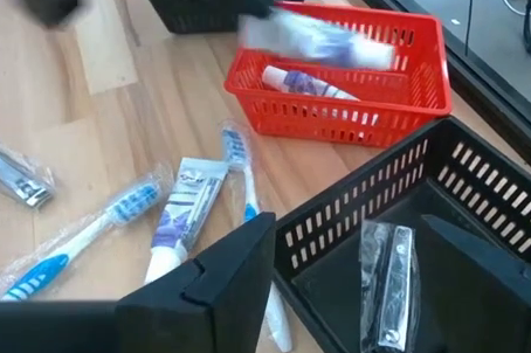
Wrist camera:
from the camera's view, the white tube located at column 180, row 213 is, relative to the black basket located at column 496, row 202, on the left.
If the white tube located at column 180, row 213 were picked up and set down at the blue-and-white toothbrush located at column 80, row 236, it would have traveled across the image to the left.
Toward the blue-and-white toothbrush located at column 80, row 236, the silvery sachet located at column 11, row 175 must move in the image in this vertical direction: down.
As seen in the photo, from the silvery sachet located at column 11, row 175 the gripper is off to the right.
